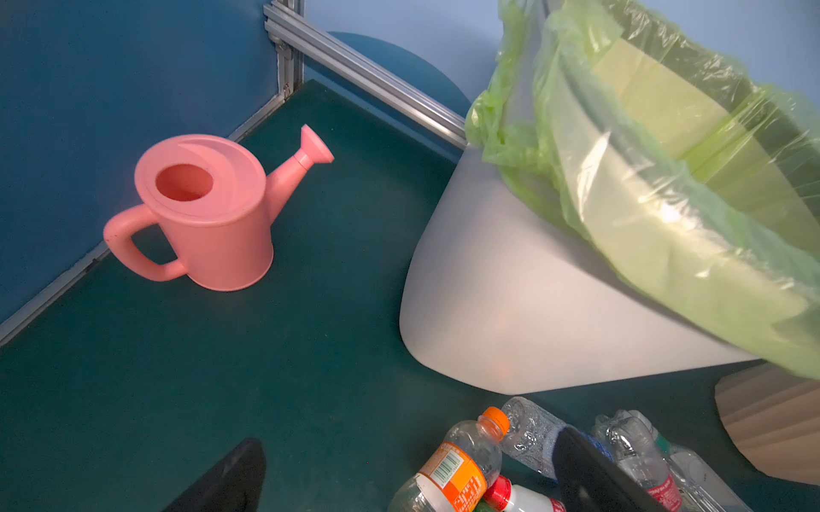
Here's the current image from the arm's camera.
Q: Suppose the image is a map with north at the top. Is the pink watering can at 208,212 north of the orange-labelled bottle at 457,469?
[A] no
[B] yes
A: B
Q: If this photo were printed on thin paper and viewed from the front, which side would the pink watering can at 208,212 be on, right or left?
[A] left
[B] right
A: A
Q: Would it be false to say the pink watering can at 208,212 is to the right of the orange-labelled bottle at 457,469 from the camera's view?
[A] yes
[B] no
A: A
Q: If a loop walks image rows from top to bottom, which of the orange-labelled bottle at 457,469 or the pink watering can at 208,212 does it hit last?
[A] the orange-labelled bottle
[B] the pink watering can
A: A
